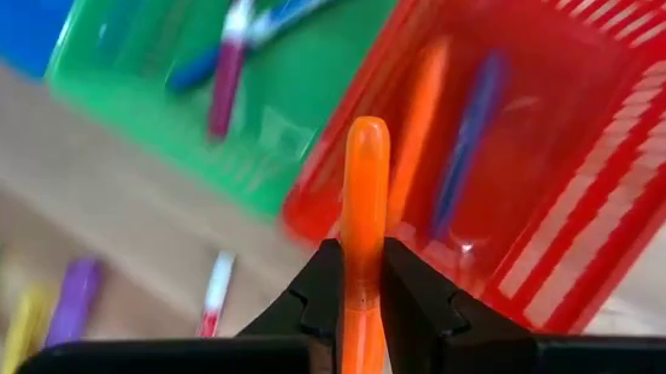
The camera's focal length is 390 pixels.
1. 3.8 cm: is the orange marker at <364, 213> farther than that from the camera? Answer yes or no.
yes
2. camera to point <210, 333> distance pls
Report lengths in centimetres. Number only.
21.2
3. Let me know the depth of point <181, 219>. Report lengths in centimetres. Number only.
21.5
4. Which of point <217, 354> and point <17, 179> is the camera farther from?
point <17, 179>
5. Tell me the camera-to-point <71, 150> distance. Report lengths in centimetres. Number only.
22.0
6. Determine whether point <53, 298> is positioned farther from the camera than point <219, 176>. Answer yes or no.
yes
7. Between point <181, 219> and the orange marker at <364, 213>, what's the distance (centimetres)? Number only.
15.5
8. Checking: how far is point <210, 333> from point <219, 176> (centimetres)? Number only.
10.8
